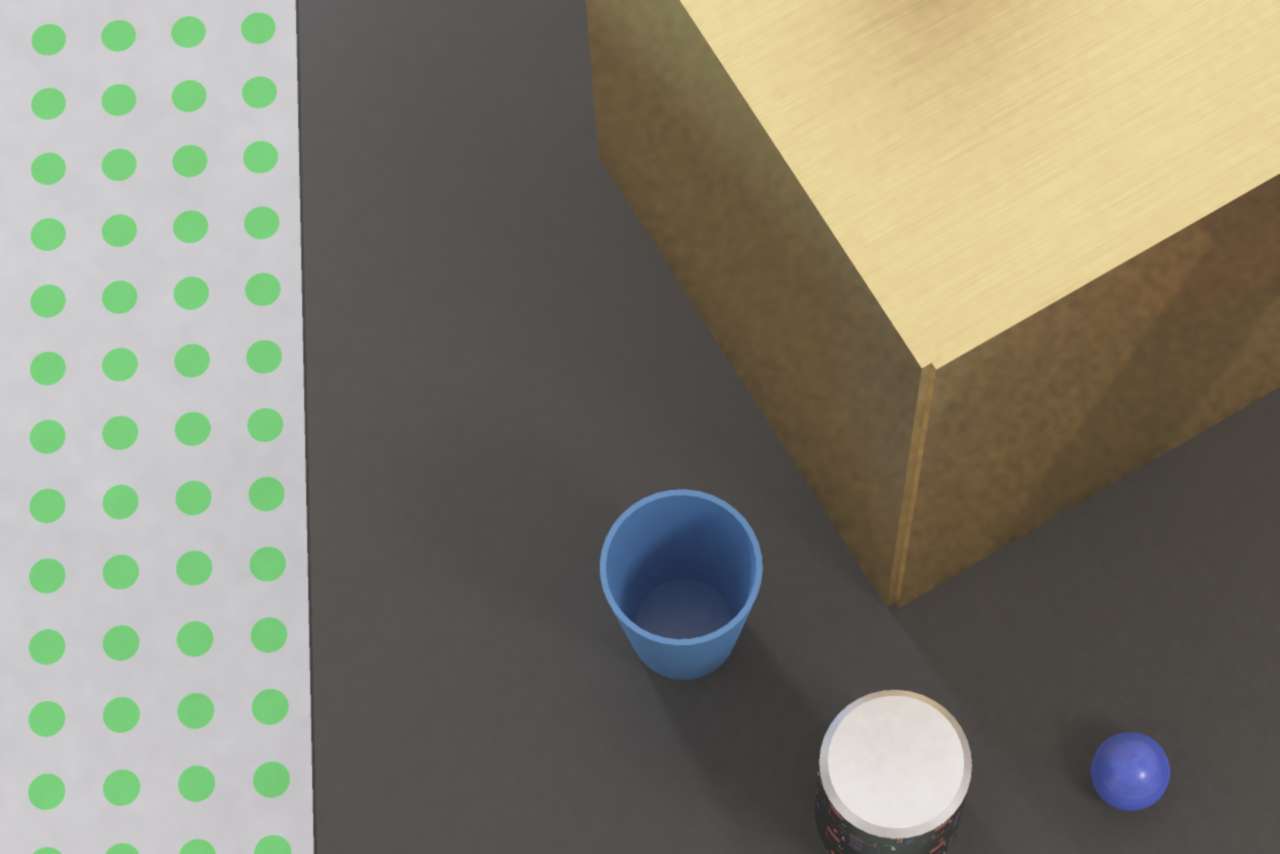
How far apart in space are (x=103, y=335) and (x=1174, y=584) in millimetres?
1246

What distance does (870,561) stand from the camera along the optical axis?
190.5 cm

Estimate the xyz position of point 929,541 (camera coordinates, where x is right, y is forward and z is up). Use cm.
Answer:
(14.4, 184.0, -5.7)

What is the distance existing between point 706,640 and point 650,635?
28mm

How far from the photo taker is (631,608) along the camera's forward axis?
1.911 metres

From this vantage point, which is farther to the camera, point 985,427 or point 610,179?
point 610,179

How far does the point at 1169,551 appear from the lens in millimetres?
1936

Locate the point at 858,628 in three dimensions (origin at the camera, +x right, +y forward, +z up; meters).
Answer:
(0.114, 1.927, -0.105)

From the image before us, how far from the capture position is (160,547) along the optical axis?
2.886m

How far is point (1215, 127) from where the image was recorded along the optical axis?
1.614 metres

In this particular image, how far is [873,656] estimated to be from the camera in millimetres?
1922

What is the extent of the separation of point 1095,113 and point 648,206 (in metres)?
0.393

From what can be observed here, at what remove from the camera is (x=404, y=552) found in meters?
1.946

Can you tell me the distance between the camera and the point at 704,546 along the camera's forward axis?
6.197 feet

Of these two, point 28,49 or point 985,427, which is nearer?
point 985,427

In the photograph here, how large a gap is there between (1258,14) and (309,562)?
603 millimetres

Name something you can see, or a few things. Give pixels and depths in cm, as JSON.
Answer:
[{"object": "can", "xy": [892, 777], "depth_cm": 178.8}, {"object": "ball", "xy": [1130, 771], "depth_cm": 185.9}]

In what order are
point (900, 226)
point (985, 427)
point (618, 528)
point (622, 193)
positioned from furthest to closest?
point (622, 193)
point (618, 528)
point (985, 427)
point (900, 226)
